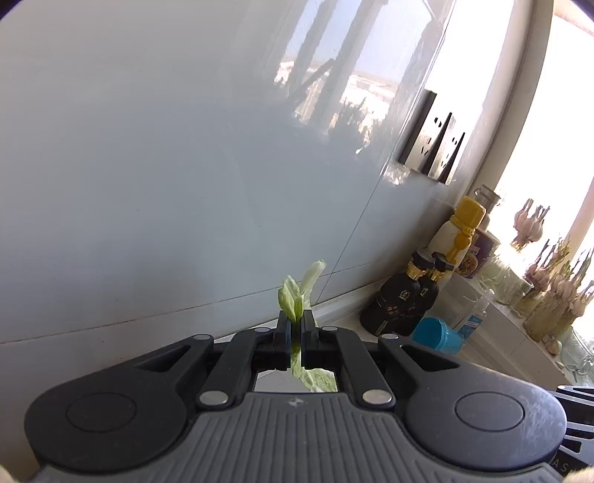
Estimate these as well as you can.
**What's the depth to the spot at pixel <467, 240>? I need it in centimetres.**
38.1 cm.

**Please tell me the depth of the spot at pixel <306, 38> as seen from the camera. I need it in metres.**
0.117 m.

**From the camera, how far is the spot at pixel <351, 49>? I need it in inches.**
5.4 in.

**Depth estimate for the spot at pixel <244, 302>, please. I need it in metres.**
0.234 m.

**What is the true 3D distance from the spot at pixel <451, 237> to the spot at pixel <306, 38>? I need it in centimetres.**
39.7 cm.

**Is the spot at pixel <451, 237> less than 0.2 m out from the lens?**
Nope.

